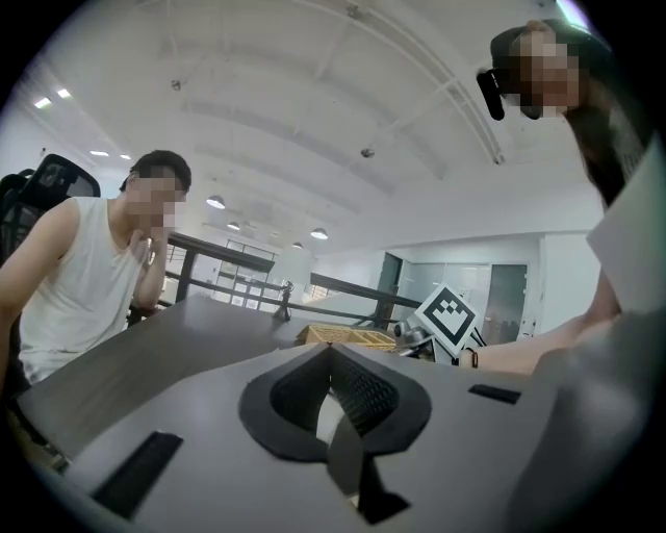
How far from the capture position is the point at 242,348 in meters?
0.370

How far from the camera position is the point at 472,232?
1960mm

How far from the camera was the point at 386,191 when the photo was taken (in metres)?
3.643

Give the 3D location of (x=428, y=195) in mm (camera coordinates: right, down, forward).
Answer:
(2006, -1470, 2777)

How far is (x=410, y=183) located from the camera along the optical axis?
3.168 m

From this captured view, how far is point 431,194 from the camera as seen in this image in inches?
106.87

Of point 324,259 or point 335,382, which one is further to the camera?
point 324,259

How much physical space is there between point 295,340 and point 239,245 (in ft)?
21.562

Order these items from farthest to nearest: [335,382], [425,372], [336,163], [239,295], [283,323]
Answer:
[336,163] → [239,295] → [283,323] → [335,382] → [425,372]

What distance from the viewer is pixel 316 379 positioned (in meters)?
0.086

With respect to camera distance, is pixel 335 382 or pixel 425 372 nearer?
pixel 425 372

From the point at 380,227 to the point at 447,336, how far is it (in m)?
4.080

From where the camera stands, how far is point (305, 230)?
20.420ft

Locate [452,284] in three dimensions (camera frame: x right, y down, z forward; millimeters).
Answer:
(3290, 495, 3638)

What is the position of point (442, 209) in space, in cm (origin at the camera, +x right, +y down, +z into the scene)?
(208.3, -105.7, 247.5)

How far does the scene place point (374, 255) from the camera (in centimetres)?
438.2

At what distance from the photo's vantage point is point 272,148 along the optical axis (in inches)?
116.10

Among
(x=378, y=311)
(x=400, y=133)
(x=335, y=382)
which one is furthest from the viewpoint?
(x=400, y=133)

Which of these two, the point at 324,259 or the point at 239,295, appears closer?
the point at 239,295

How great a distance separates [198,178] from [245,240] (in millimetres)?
2958

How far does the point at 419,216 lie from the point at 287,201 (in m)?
3.862

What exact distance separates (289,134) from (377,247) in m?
3.243

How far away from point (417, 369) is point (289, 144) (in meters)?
3.929
